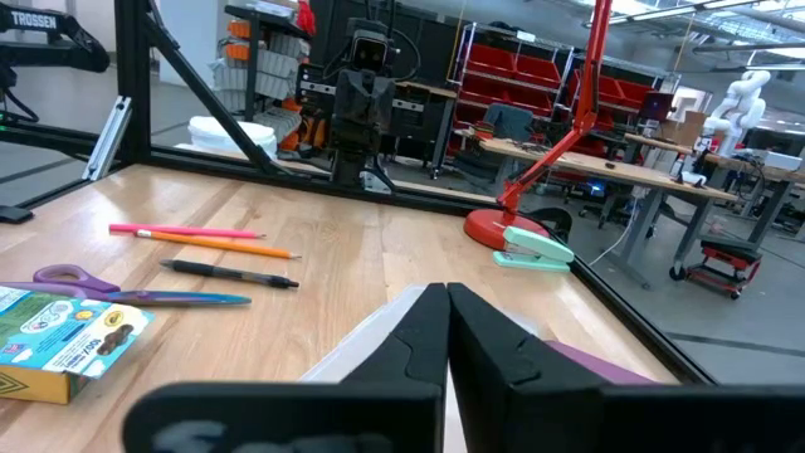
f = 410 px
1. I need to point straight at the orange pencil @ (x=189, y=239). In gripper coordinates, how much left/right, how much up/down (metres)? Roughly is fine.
The gripper should go 0.26 metres left and 0.12 metres down.
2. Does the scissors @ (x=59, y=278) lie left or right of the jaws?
Left, that's it.
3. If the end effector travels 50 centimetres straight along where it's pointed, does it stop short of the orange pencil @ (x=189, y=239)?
Nope
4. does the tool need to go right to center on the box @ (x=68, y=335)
Nope
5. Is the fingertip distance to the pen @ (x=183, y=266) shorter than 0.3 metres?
Nope
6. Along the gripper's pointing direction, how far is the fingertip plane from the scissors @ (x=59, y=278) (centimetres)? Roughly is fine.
23 centimetres more.
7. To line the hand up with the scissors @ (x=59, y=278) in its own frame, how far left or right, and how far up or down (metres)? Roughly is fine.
To center the scissors @ (x=59, y=278) on the tool axis, the gripper moves 0.32 metres left and 0.11 metres down.
